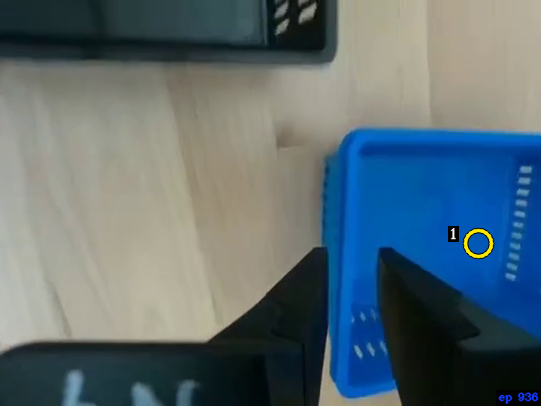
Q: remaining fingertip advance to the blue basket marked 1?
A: about 4.9 inches
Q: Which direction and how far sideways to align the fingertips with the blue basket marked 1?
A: 3.8 inches right
